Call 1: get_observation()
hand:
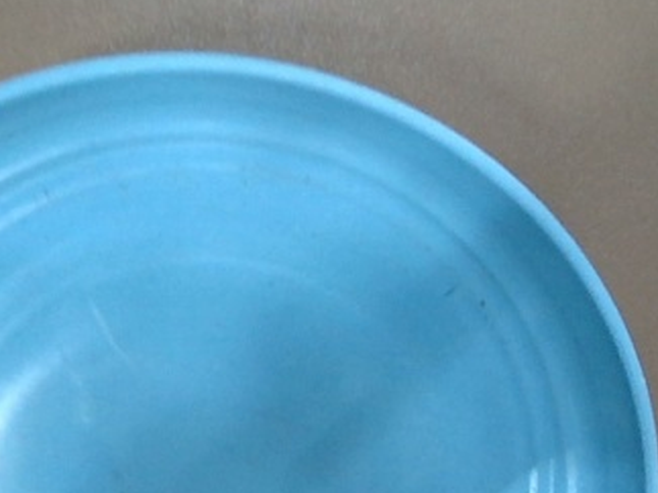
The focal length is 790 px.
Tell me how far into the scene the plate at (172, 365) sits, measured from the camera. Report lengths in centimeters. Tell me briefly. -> I'd say 17.3 cm.
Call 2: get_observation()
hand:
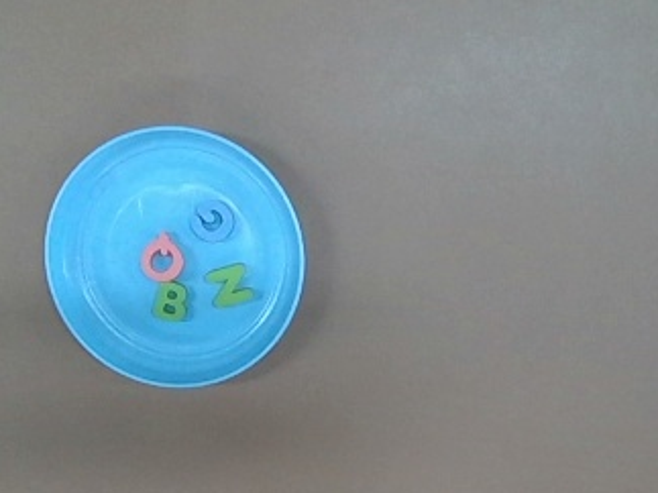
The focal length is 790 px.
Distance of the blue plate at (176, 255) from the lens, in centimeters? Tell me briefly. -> Roughly 61.6 cm.
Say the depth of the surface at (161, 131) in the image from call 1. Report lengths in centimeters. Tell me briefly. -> The surface at (161, 131) in the image from call 1 sits about 15.8 cm away.
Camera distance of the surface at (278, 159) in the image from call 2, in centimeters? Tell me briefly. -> 61.4 cm, roughly.
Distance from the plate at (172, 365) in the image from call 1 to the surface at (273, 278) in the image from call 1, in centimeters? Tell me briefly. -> About 3.0 cm, straight-line.
